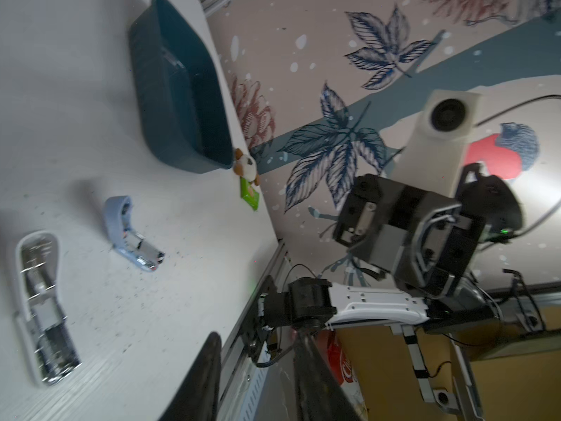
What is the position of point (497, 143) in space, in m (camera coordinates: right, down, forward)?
(0.506, -0.149, 0.608)

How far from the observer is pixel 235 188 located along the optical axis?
0.556 m

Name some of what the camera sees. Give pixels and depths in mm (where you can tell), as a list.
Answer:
- fuzzy cloth toy [245,168]: 585 mm
- smooth teal plastic tub [177,102]
- matt white counter [13,91]: 179 mm
- white plastic stapler [44,309]: 159 mm

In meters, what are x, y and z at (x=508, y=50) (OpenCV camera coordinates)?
(0.490, -0.325, 0.559)

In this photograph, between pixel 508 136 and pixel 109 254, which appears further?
pixel 508 136

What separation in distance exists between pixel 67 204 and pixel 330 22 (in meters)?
0.703

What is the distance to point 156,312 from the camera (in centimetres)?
26.8

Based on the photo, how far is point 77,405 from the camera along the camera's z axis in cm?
17.8

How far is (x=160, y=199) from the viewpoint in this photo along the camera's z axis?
31.4 cm

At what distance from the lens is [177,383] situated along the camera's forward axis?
0.900 feet

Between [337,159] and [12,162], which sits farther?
[337,159]

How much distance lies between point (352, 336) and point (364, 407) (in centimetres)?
19.2

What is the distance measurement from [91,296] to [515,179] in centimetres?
85.4

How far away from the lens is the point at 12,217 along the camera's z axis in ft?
0.533

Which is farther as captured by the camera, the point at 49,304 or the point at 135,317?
the point at 135,317

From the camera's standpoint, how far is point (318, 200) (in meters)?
0.746

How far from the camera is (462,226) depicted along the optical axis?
202mm

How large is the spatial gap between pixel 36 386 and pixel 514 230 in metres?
0.414
